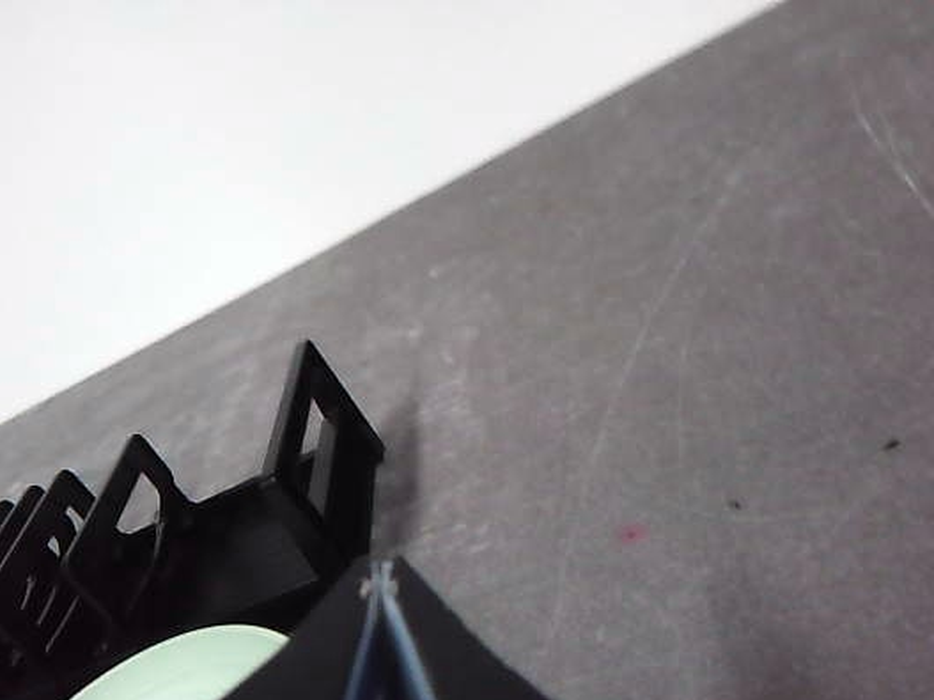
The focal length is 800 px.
The left/right gap between the gripper fingers and the green plate at pixel (163, 681) measures 83 mm left.
As shown by the wrist cam, the gripper reaches the green plate at pixel (163, 681) in aim by moving down.
The distance from the camera to the green plate at pixel (163, 681) is 308 mm.
